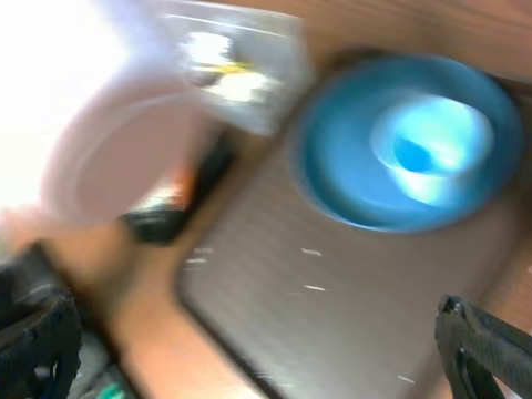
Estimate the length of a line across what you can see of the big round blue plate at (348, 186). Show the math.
Physical size ≈ 22.6 cm
Edges: (293, 155), (521, 132)
Apparent size = sqrt((521 - 293)^2 + (155 - 132)^2) = 229 px
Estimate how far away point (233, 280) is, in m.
0.43
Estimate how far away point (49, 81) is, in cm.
7.6
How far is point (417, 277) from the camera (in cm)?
33.8
